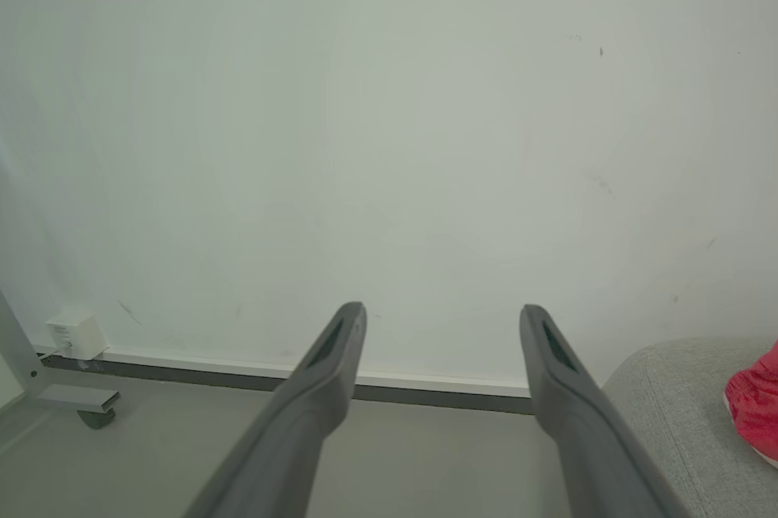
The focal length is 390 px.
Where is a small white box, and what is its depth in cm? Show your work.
Location: (75, 333)
Edge pixels: (65, 309), (88, 359)
Span in pixels = √((88 − 65)² + (359 − 309)²) = 55 px
True span ≈ 12.0 cm
Distance from the camera = focal length × true span ÷ span in pixels = 390 × 12.0 ÷ 55 = 85.1 cm
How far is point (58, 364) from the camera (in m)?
0.864
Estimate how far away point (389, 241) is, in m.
0.633
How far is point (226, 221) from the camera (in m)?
0.663
